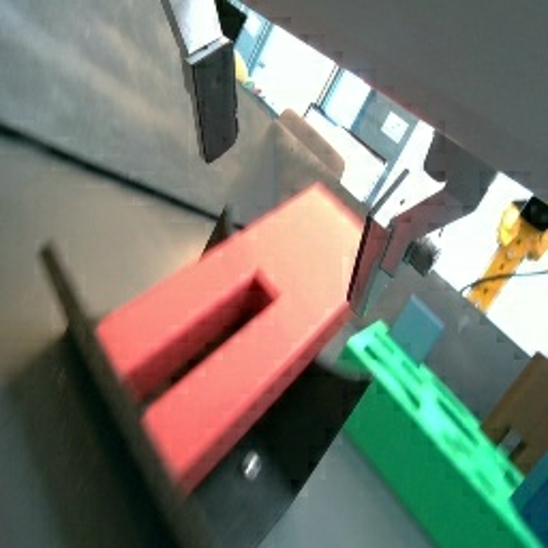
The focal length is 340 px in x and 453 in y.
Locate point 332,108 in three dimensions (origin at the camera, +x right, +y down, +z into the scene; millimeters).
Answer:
(730, -1395, 3726)

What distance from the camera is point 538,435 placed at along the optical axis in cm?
38.1

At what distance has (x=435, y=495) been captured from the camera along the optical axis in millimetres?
261

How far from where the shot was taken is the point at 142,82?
389 millimetres

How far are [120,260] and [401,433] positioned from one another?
0.245m

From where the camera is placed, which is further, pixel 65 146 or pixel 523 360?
pixel 523 360

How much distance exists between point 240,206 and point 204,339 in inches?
15.87

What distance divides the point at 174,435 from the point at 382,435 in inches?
8.30

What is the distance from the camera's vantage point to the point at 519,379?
0.396 meters

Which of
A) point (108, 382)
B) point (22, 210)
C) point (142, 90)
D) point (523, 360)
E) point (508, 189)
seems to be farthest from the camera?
point (508, 189)

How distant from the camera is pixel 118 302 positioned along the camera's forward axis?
0.697 ft

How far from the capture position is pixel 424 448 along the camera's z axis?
0.870 feet

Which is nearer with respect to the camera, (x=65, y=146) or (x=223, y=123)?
(x=223, y=123)

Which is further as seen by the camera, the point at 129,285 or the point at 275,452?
the point at 129,285

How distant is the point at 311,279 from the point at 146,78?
32.7cm

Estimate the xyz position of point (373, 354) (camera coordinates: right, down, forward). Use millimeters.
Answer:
(107, 61, 338)

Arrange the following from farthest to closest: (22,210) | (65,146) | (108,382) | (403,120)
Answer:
(403,120) → (65,146) → (22,210) → (108,382)

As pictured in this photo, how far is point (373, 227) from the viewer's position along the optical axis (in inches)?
4.40

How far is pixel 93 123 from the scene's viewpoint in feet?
1.065

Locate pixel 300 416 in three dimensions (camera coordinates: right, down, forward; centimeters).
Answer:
(1.8, 5.9, 18.5)

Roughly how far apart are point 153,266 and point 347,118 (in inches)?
147.26

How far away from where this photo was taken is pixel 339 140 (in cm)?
271.9

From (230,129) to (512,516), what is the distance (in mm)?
297
